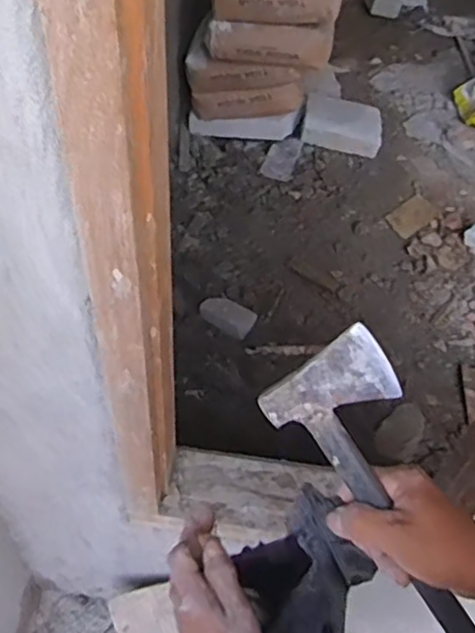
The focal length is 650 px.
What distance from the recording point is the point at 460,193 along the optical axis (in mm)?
2102

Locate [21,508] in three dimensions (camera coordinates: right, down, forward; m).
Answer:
(-0.322, 0.285, 0.967)

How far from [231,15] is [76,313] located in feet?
4.915

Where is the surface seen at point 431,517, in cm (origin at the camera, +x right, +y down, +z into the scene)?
(12.9, 13.4, 45.0)

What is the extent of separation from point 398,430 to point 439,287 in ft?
1.534

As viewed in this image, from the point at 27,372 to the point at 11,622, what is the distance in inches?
26.94

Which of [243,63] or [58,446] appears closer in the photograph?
[58,446]

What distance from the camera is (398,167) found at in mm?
2154

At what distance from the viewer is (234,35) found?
184.5cm

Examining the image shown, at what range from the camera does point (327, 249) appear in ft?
6.258

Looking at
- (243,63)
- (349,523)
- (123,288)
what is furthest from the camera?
(243,63)

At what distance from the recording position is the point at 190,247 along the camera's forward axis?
187.4cm

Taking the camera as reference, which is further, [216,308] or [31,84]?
[216,308]

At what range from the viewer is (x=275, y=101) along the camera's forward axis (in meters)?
2.110

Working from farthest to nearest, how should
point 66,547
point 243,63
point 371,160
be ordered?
1. point 371,160
2. point 243,63
3. point 66,547

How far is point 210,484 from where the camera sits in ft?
3.139

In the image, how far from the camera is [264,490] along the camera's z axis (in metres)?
0.959

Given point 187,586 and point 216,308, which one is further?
point 216,308

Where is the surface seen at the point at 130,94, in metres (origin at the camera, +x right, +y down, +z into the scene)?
(-0.069, -0.143, 0.413)

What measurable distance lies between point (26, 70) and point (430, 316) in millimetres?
1564

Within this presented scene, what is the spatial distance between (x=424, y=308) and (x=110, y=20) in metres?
1.578

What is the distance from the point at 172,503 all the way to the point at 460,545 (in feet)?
1.850

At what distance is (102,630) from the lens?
129.8cm
